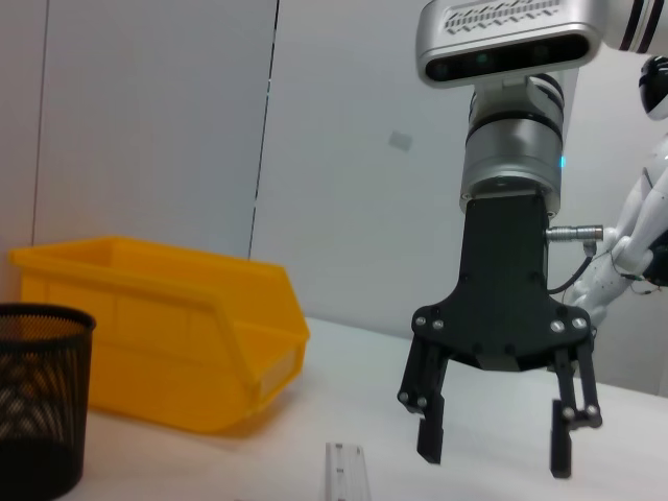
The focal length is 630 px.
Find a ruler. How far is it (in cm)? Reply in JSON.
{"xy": [351, 476], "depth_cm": 46.2}
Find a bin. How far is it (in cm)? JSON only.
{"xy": [158, 344], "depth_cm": 49.0}
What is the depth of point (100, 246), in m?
0.613
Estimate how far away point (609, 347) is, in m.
2.397
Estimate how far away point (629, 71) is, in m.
2.324
